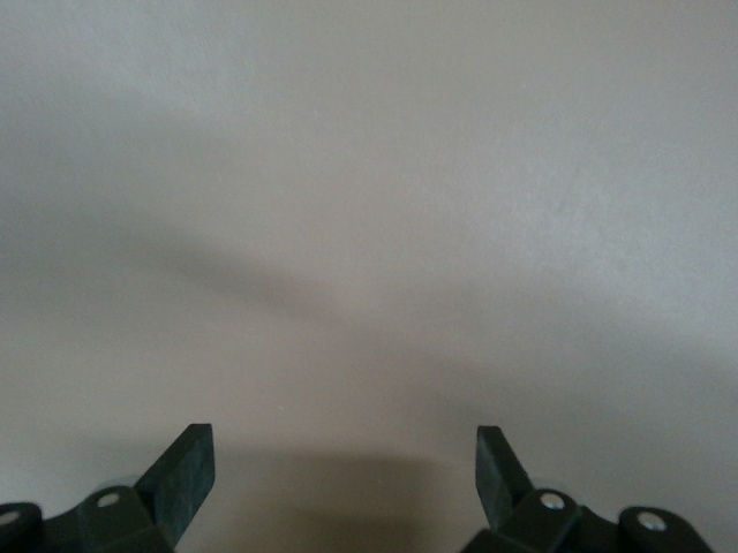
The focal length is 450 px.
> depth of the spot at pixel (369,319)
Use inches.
It's 12.4 inches away.
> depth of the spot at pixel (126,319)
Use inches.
It's 12.2 inches away.
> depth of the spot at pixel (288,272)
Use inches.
It's 12.1 inches away.
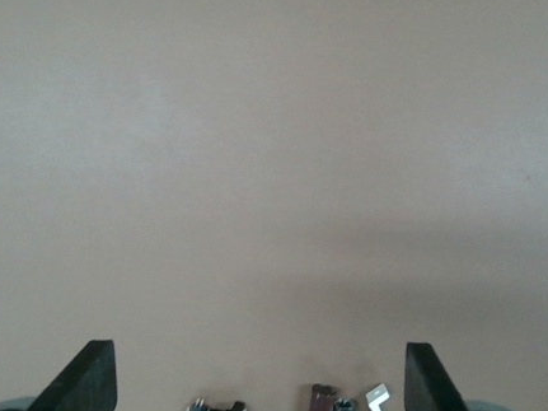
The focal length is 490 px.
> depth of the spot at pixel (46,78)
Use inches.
It's 22.3 inches away.
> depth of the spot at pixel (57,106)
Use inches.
It's 22.4 inches away.
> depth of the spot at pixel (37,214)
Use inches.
It's 22.7 inches away.
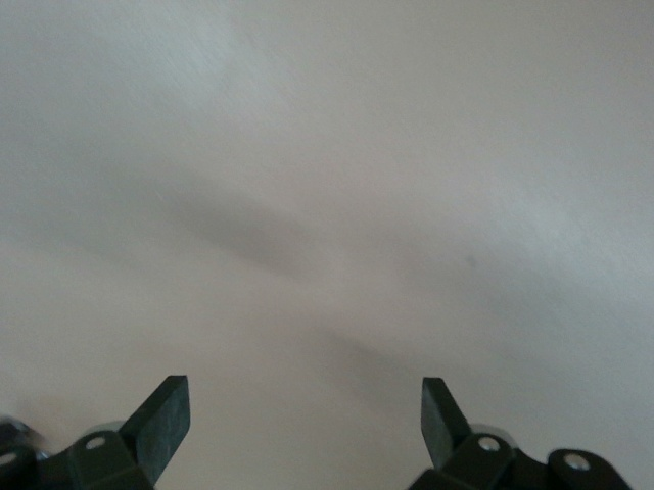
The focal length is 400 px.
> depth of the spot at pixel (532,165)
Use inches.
It's 9.6 inches away.
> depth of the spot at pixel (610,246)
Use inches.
It's 10.0 inches away.
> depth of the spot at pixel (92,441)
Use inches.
It's 4.1 inches away.
